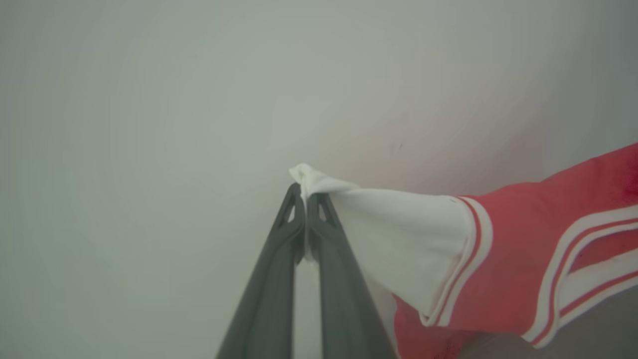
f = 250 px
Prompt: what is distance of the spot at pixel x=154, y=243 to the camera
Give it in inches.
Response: 11.3

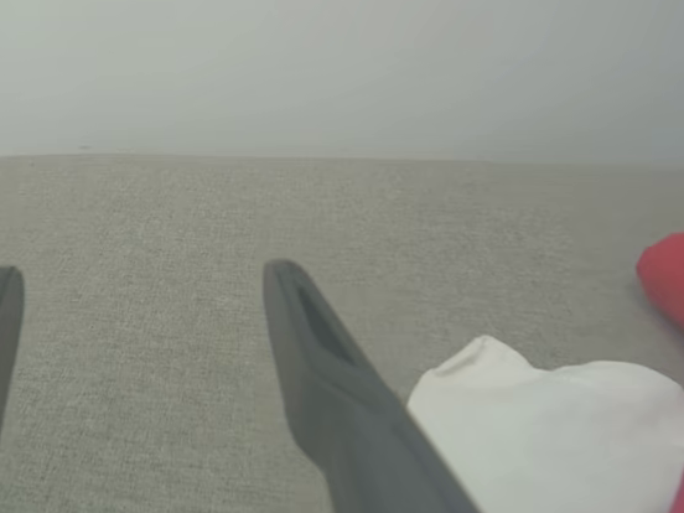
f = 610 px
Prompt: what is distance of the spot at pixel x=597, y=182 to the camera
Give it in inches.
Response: 17.1

